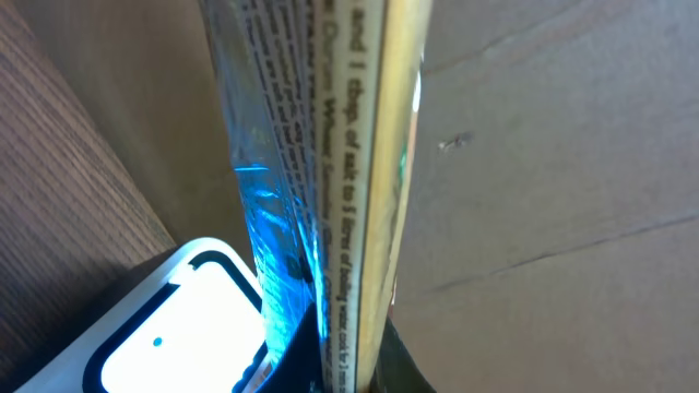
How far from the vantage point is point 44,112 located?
0.23m

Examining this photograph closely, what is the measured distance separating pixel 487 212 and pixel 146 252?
9.58 inches

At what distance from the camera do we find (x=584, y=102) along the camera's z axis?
0.677 feet

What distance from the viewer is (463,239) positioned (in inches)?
9.87

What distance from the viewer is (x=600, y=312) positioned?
247 millimetres

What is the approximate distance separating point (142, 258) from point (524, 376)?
11.98 inches

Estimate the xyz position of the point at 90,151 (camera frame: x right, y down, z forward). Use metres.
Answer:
(-0.180, -0.031, 0.246)

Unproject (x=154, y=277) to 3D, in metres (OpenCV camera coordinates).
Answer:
(-0.091, 0.039, 0.167)

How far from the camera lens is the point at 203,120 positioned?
260mm

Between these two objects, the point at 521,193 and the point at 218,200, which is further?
the point at 218,200

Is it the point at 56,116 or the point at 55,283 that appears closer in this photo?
the point at 55,283

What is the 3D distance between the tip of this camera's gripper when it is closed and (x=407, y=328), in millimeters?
210

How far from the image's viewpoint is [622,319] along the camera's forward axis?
24.4cm

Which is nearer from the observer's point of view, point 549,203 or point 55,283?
point 55,283

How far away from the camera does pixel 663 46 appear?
189 mm

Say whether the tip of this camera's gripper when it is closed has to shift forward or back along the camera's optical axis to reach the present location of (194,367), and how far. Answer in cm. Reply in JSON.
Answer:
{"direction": "forward", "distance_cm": 7.8}

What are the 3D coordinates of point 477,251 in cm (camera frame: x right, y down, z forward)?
(9.3, 4.0, 25.1)

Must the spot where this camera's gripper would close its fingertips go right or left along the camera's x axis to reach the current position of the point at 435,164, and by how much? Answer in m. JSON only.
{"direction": "right", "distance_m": 0.059}

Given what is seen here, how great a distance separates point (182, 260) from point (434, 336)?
7.97 inches

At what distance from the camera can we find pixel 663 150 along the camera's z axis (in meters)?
0.20

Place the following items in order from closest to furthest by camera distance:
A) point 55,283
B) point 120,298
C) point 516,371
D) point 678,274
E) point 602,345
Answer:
point 120,298 < point 55,283 < point 678,274 < point 602,345 < point 516,371

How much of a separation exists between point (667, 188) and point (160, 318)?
29.0 cm

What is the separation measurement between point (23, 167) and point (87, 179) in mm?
35

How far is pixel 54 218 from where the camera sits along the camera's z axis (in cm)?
21.0

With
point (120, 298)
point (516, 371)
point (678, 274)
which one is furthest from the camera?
point (516, 371)

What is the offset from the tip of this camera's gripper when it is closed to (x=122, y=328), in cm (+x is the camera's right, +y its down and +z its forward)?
(-9.7, 2.3, 5.7)

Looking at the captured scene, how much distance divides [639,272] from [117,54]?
1.290 ft
